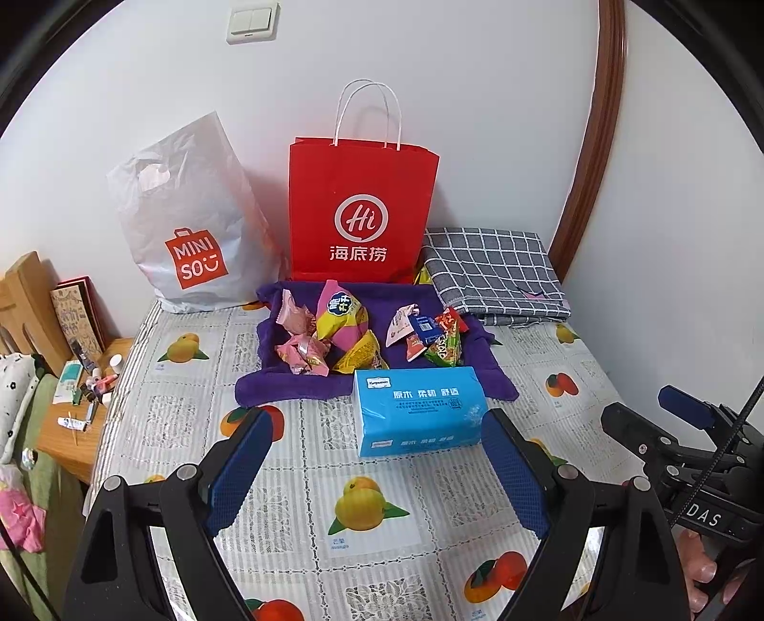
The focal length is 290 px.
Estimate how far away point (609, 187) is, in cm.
50.0
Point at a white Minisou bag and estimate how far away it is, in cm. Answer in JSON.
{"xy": [191, 225], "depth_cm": 34.0}
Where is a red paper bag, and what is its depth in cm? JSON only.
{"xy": [361, 210], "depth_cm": 43.0}
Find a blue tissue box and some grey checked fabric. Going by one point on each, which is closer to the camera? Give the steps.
Blue tissue box: at (418, 411), depth ≈ 30.8 cm
Grey checked fabric: at (492, 275), depth ≈ 56.8 cm
Depths: 30.8 < 56.8
Answer: blue tissue box
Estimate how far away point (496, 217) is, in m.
0.612
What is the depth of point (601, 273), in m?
0.592
